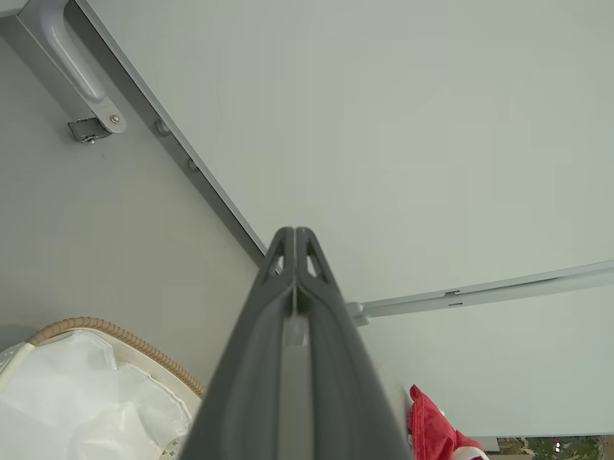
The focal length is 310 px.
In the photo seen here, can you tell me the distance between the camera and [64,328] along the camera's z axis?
11.47 inches

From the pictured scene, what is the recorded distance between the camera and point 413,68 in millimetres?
491

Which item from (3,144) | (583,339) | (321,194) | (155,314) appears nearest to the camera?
(3,144)

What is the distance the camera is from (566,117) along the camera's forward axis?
1.641 feet

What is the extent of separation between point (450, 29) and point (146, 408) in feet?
2.324

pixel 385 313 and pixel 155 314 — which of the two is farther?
pixel 385 313

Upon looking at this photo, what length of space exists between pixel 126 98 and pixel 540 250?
95.3 cm

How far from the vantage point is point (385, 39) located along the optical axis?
1.538 feet

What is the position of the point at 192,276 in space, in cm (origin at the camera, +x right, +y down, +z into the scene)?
(-24.7, 10.2, 66.6)

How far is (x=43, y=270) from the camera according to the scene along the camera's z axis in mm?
411

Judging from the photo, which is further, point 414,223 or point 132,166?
point 414,223

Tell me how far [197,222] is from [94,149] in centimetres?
26.5

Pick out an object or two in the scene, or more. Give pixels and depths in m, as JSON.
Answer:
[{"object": "clothing", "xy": [433, 427], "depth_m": 0.572}]

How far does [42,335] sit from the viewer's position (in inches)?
10.70

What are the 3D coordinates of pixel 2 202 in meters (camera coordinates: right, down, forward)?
(-0.414, -0.036, 0.381)

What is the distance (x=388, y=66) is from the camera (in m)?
0.494

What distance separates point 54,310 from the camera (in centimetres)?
41.3

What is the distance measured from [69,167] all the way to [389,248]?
0.674 metres
